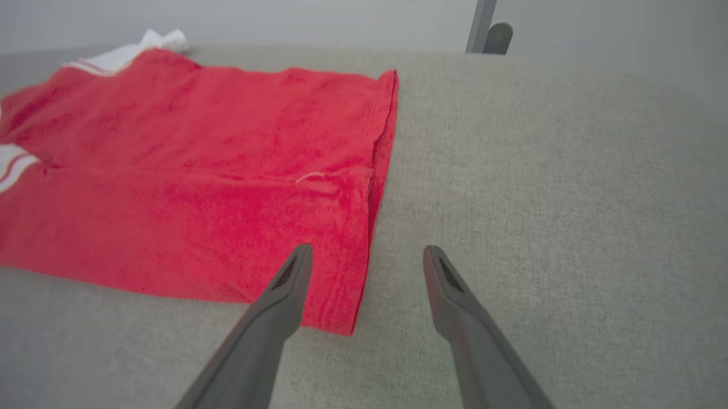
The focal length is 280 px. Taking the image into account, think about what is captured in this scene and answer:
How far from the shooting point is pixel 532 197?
206 millimetres

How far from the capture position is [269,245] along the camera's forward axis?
0.195 m

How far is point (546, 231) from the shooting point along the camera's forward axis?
0.634 feet

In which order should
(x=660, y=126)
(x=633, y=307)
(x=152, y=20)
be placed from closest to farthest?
(x=633, y=307), (x=660, y=126), (x=152, y=20)

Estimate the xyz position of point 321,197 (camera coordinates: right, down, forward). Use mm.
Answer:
(-30, -5, 204)

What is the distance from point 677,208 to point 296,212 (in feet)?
0.915

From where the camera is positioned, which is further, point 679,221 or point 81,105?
point 81,105

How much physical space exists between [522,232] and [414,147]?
0.102 metres

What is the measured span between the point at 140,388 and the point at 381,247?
17.5 centimetres

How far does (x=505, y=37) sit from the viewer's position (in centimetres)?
52.9

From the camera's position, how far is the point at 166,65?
292 mm

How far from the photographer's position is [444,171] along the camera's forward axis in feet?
0.719

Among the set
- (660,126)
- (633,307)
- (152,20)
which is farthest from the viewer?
(152,20)

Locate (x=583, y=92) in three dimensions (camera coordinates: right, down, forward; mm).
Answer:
(210, -107, 263)

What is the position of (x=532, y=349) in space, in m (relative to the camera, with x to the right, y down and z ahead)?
(0.098, 0.085, 0.162)

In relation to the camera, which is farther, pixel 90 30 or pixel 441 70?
pixel 90 30

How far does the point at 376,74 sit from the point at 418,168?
123mm

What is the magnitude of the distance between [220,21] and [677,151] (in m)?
0.692

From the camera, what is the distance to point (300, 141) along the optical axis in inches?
9.36

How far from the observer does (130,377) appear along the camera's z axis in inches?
6.78

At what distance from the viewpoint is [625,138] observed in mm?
233

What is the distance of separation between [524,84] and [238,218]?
28.3 centimetres
